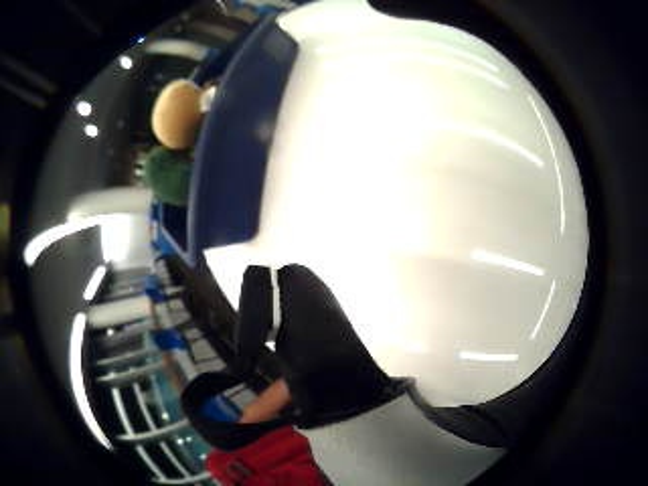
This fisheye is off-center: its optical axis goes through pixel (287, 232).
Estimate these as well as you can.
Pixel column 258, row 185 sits 21.5 centimeters from the camera.
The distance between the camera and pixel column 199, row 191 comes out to 15.6 centimeters.
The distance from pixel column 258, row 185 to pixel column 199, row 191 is 8.4 centimeters.
